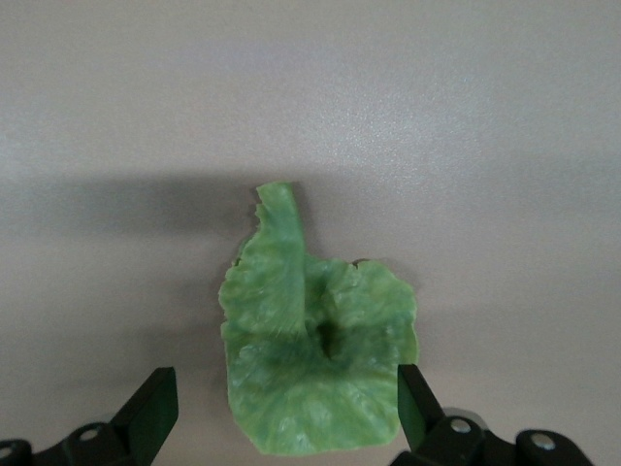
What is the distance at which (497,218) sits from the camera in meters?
0.18

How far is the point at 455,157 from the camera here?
0.589 ft

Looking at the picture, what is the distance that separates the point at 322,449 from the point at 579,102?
0.21 m

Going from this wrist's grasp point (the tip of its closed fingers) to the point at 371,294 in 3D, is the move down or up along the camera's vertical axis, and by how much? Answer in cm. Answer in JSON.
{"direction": "up", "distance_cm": 3.0}

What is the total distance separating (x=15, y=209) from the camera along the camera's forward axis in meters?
0.18

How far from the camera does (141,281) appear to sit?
0.607 feet

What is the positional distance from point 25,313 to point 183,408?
0.09 metres

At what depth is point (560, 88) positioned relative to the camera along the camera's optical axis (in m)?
0.18

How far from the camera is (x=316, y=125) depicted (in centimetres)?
17.6

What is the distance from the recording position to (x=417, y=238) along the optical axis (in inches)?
7.29

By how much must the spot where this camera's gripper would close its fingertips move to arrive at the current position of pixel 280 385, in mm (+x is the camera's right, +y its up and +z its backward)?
(-5, -14, -18)

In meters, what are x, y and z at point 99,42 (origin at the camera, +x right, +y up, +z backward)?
(-0.097, 0.087, -0.168)

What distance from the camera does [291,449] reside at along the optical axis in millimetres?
184

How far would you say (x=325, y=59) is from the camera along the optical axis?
17.2cm

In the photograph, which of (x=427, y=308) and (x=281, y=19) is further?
(x=427, y=308)

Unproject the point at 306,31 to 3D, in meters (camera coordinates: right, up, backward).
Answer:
(-0.003, 0.092, -0.170)

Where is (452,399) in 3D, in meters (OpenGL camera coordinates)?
(0.074, -0.088, -0.198)

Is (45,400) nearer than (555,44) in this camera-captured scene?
No

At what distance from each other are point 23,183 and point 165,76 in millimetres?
85

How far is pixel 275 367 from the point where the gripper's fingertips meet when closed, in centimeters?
1.9

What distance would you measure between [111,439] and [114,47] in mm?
160

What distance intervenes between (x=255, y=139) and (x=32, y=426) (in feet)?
0.62

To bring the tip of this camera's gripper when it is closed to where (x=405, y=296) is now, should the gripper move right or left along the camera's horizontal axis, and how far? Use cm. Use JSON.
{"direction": "right", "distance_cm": 5.6}

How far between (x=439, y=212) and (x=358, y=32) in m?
0.09
